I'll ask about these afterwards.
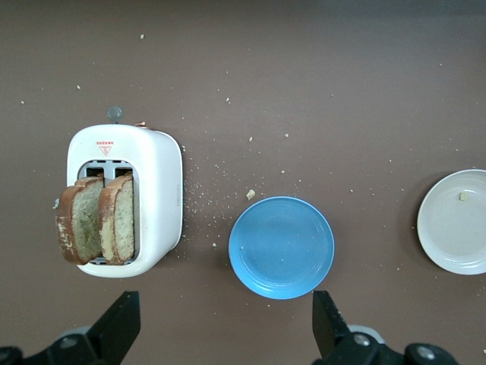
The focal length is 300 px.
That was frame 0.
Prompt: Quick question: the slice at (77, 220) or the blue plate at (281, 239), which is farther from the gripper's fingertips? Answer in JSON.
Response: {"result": "blue plate"}

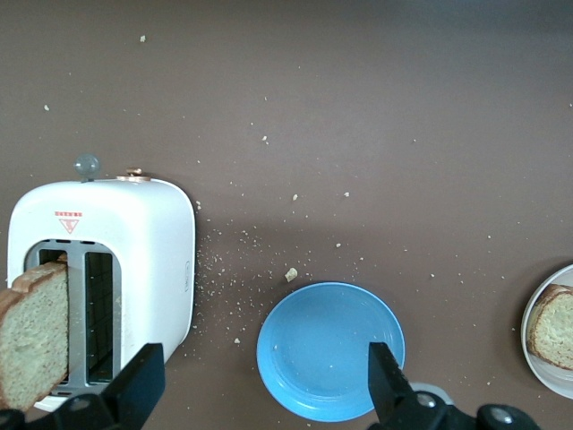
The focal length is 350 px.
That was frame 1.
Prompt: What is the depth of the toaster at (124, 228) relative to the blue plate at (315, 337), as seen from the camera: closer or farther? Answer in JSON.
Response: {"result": "closer"}

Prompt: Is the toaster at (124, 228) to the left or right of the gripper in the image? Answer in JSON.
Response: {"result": "left"}

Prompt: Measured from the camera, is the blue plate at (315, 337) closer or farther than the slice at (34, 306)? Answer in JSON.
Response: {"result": "farther"}

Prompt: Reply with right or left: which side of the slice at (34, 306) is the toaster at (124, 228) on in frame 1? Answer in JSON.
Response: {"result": "right"}

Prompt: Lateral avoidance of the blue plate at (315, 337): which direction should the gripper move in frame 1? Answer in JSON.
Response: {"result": "left"}

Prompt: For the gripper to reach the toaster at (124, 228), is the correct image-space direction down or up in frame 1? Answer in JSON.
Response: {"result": "up"}

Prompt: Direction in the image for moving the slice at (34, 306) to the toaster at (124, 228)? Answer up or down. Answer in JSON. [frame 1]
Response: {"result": "up"}

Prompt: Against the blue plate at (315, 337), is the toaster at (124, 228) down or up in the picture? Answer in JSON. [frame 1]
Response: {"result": "up"}

